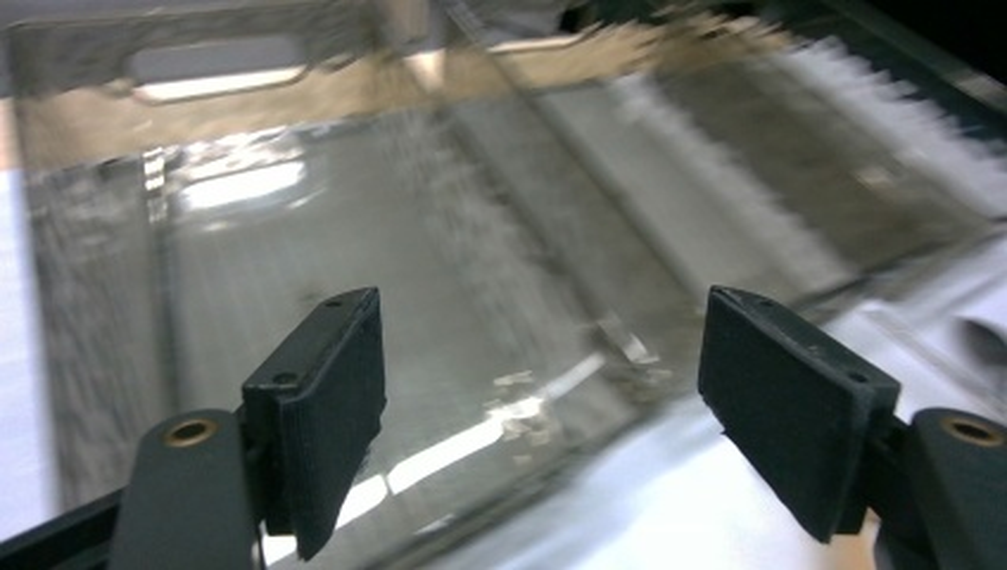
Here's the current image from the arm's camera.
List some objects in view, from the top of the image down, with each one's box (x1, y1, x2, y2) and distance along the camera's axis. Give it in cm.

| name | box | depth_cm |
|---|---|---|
| clear plastic tray | [446, 0, 988, 302] | 33.5 |
| clear plastic tray | [10, 2, 698, 568] | 24.5 |

